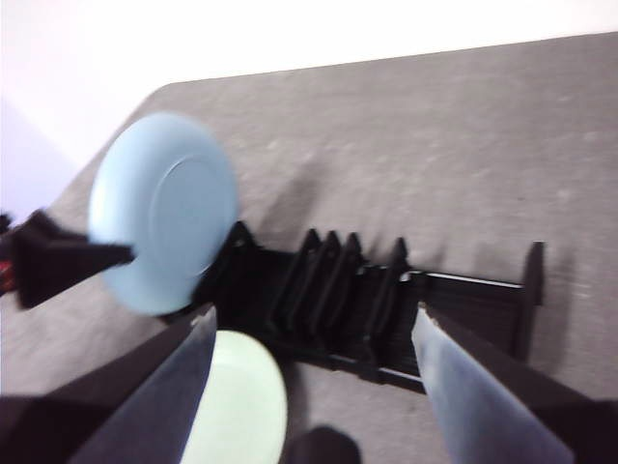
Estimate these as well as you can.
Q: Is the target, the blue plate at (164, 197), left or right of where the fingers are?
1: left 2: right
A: 1
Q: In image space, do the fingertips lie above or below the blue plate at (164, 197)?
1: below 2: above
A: 1
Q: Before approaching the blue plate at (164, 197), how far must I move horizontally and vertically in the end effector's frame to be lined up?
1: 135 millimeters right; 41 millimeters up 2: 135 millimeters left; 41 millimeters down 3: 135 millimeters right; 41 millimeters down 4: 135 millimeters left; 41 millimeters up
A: 2
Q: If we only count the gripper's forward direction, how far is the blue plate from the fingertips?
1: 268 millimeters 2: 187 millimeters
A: 1
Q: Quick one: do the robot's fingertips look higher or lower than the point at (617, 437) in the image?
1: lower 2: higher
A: 2
